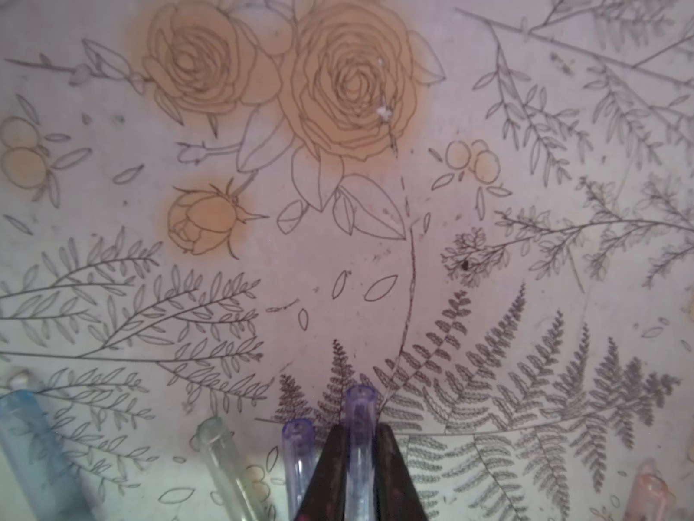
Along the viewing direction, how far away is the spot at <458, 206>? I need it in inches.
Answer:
Looks like 3.6 inches.
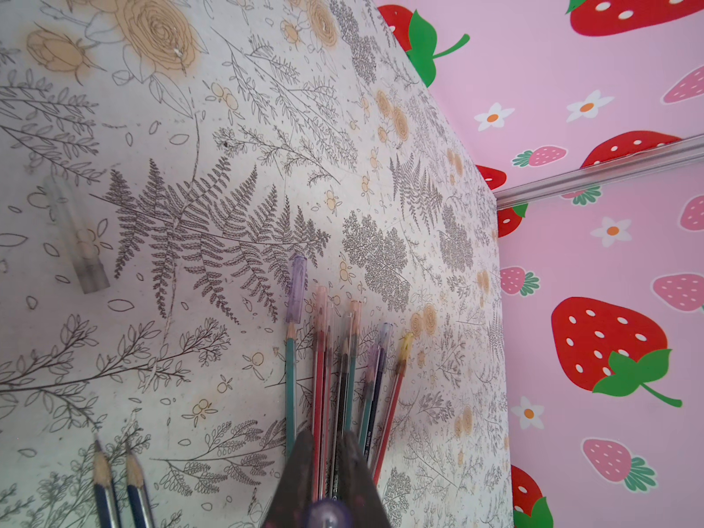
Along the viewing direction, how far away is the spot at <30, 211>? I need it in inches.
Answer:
Looks like 4.4 inches.
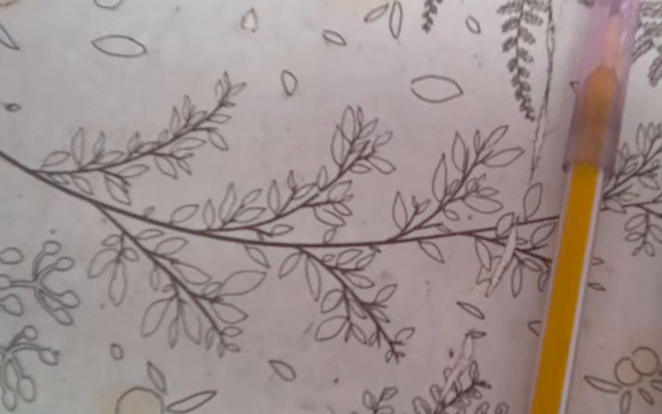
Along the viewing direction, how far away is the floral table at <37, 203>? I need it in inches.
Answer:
Looks like 5.1 inches.
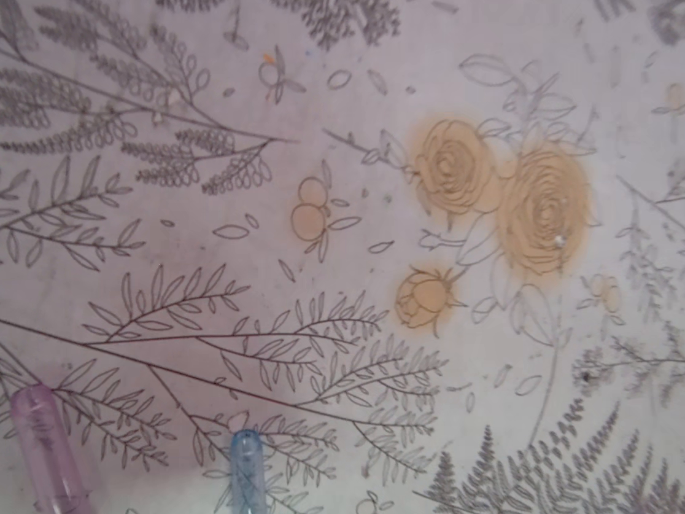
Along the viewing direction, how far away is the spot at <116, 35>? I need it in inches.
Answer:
Looks like 3.8 inches.
